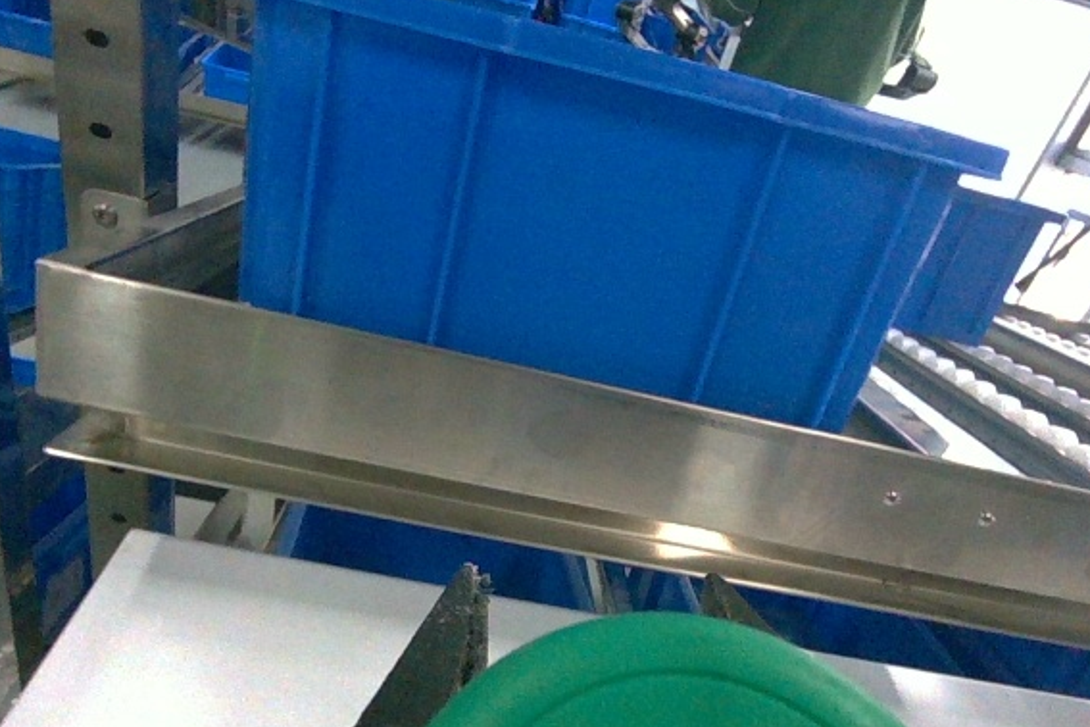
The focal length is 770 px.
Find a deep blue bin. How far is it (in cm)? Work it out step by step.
Location: (989, 231)
Edges: (945, 337), (1011, 200)
Size in the image = √((1011 − 945)² + (337 − 200)²) = 152 px
True size ≈ 16.8 cm
Depth = focal length × true size / size in the image = 770 × 16.8 / 152 = 85.1 cm
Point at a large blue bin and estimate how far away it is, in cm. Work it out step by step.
Location: (493, 193)
Edges: (251, 127), (904, 291)
Size in the image = √((904 − 251)² + (291 − 127)²) = 673 px
True size ≈ 32.1 cm
Depth = focal length × true size / size in the image = 770 × 32.1 / 673 = 36.7 cm
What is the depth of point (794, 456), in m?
0.396
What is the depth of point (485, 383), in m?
0.376
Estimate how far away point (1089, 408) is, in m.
0.814
